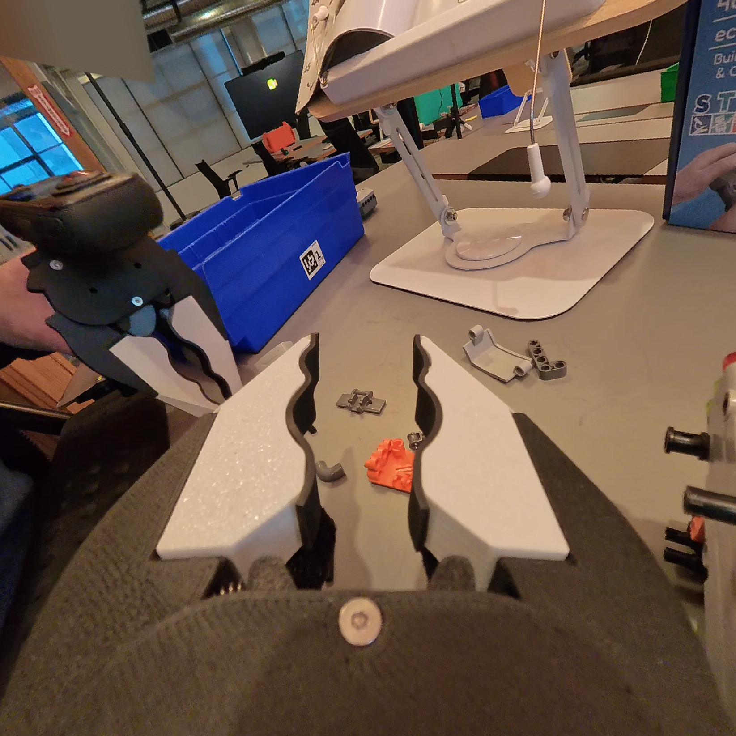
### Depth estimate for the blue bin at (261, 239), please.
I'd estimate 34.9 centimeters.

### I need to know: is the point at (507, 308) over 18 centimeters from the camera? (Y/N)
Y

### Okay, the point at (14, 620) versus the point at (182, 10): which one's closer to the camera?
The point at (14, 620), it seems.

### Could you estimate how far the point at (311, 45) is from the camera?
Somewhere near 34.6 centimeters.

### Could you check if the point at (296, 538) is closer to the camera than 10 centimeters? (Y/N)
Y

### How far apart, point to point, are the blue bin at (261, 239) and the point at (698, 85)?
~33.6 centimeters

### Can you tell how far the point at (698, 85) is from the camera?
That's 23.0 centimeters.

